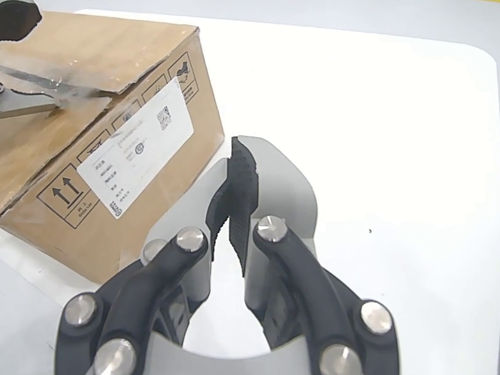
The white label near <136, 152>, length end to end? Tell me briefly.
Answer:
Maybe 12.6 centimetres.
Depth reading at the white label near <136, 152>? Answer in a sentence.
Answer:
It's roughly 27.9 centimetres from the lens.
depth from camera for the box near <17, 170>
Tell me briefly.
Answer:
Estimated at 21.1 centimetres.
